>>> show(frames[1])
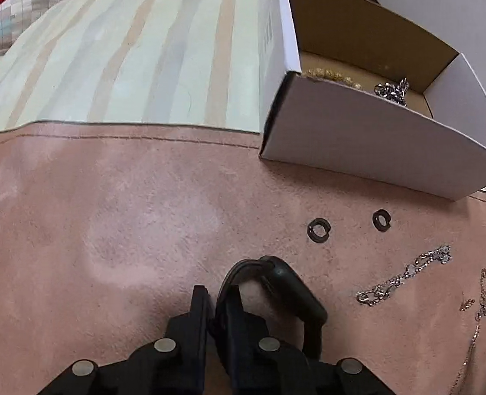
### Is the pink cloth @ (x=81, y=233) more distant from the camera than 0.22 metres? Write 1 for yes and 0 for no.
0

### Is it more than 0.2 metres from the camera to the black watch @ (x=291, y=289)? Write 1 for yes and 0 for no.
0

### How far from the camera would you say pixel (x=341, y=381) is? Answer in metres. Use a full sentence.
From where the picture was taken, pixel (x=341, y=381) is about 0.060 metres away.

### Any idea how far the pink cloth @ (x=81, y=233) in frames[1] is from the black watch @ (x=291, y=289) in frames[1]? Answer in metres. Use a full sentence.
The real-world distance between the pink cloth @ (x=81, y=233) in frames[1] and the black watch @ (x=291, y=289) in frames[1] is approximately 0.109 metres.

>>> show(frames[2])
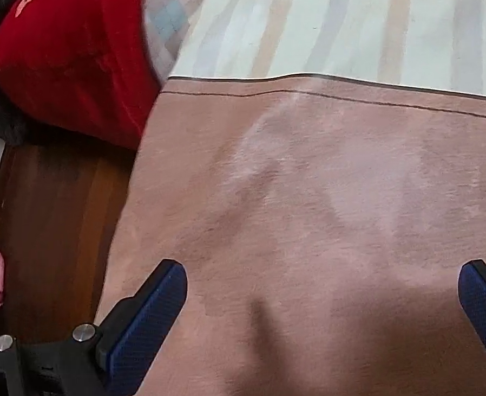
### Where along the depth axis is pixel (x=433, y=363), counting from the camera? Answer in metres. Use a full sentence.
Measured from the camera, pixel (x=433, y=363) is 0.114 metres away.

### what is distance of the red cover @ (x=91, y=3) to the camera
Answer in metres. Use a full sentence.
The camera is separated from the red cover @ (x=91, y=3) by 0.258 metres.

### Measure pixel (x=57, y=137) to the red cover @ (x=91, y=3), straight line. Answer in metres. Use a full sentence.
Between pixel (x=57, y=137) and the red cover @ (x=91, y=3), the distance is 1.012 metres.

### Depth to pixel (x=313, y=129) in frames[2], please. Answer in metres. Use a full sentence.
Pixel (x=313, y=129) in frames[2] lies at roughly 0.163 metres from the camera.

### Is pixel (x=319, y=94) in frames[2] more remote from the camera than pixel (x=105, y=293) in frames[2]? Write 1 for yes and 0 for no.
0

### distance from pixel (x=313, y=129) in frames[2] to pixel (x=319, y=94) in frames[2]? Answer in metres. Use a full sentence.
A string stretched from pixel (x=313, y=129) in frames[2] to pixel (x=319, y=94) in frames[2] would measure 0.020 metres.

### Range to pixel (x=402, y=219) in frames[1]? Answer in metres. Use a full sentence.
Pixel (x=402, y=219) in frames[1] appears at a camera distance of 0.154 metres.

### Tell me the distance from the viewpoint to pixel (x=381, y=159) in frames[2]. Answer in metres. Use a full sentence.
The camera is separated from pixel (x=381, y=159) in frames[2] by 0.144 metres.

